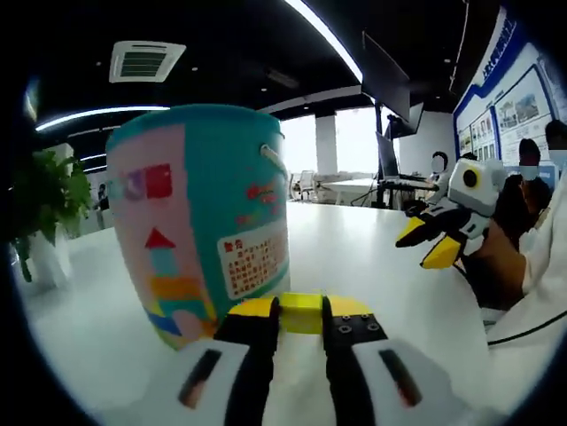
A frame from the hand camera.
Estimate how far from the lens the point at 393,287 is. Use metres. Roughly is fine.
0.23 m.
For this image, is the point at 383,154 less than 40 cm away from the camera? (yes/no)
No.
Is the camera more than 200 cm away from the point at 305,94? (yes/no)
Yes.
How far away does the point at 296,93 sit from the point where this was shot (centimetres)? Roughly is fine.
374 cm.
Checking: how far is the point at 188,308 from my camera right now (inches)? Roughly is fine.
4 in.
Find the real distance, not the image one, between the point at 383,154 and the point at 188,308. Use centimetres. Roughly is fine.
100 cm.
